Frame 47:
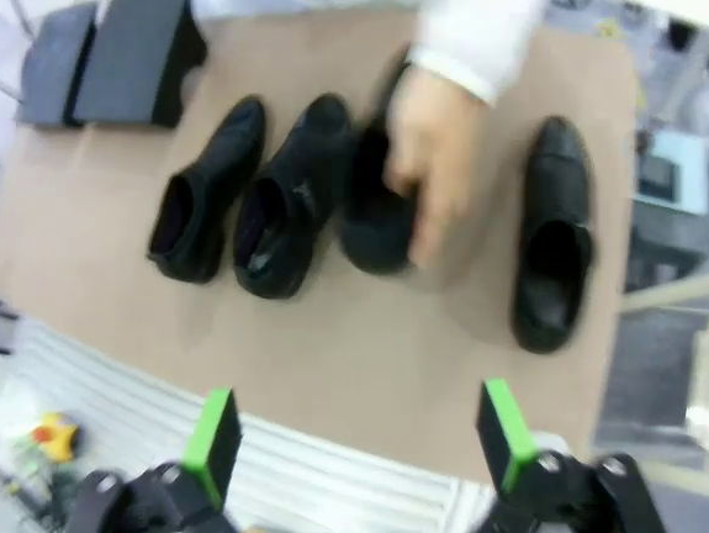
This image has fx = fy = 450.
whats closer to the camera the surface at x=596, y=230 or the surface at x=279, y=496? The surface at x=596, y=230
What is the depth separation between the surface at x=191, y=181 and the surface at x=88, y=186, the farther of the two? 18.7 centimeters
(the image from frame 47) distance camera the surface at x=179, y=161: 63.1 centimeters
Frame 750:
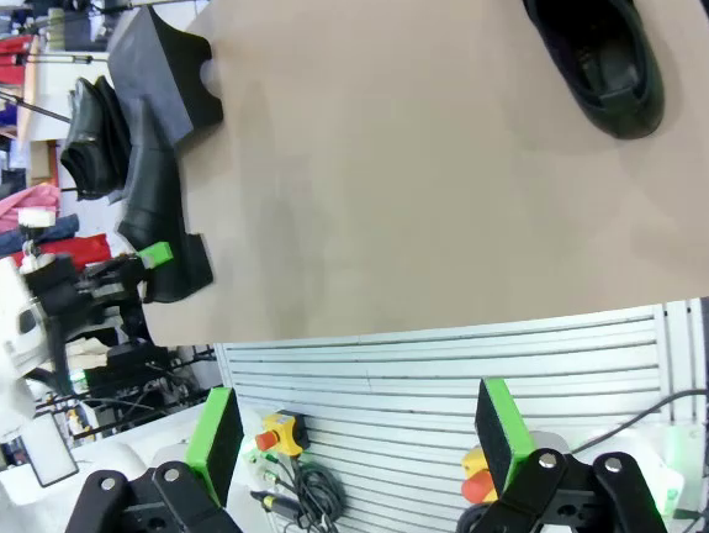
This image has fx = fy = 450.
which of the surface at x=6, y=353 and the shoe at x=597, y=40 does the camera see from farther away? The surface at x=6, y=353
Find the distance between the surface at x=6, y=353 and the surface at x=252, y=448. 66.9 centimeters
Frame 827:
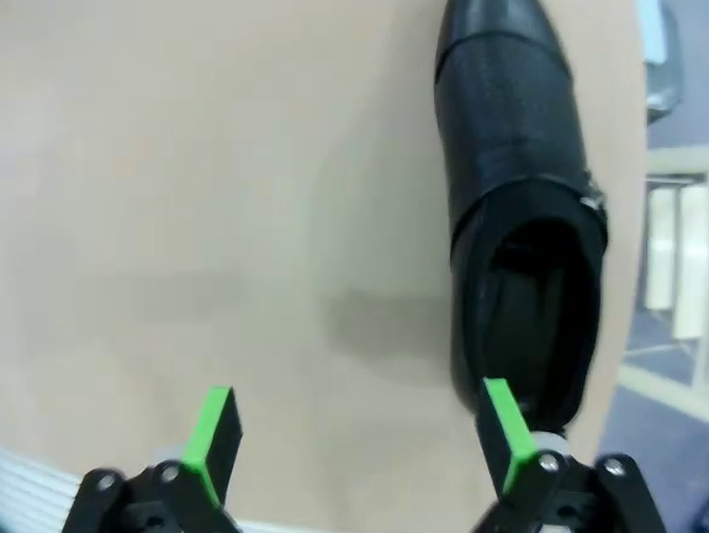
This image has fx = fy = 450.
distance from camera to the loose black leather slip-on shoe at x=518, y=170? 17.3 centimeters
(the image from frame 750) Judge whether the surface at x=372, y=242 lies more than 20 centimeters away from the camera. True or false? True
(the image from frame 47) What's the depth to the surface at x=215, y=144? 55.2 centimeters
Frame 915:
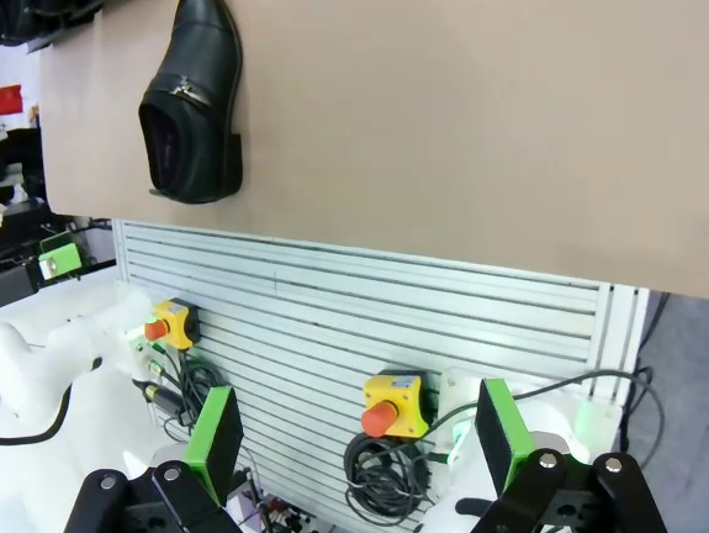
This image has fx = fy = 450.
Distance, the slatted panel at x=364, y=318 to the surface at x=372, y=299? 3.5 centimeters
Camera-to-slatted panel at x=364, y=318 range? 63.4 centimeters
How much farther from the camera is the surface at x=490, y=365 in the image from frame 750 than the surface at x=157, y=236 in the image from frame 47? 9.0 centimeters
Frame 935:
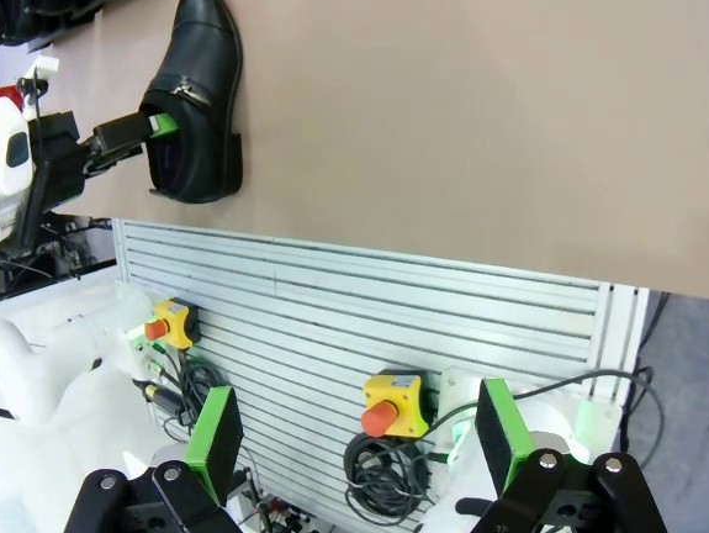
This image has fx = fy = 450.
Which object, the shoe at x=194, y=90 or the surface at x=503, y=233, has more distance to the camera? The shoe at x=194, y=90
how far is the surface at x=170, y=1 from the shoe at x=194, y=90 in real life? 21.3 centimeters
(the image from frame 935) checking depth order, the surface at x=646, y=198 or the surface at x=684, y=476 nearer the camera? The surface at x=646, y=198
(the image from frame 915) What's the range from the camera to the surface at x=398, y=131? 39.1 centimeters
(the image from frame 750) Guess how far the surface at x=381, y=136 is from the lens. 48.6 centimeters
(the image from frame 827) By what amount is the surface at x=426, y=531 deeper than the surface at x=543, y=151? 12.2 centimeters
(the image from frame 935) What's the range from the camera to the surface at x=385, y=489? 65.7 centimeters
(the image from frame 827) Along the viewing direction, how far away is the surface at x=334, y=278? 27.4 centimeters
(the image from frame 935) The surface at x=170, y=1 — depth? 50.3 centimeters
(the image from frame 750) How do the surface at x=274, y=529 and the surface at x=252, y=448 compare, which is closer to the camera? The surface at x=252, y=448
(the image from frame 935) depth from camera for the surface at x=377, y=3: 36.5 centimeters
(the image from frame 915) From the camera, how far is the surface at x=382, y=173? 41.1 centimeters
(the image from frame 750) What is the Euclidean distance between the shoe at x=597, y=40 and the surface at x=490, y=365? 44.0 centimeters
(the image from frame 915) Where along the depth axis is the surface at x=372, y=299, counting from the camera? 61.8 centimeters
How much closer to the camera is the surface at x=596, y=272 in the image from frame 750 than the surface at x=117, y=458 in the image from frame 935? 66.1 centimeters
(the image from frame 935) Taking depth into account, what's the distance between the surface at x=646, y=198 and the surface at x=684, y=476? 139.8 centimeters
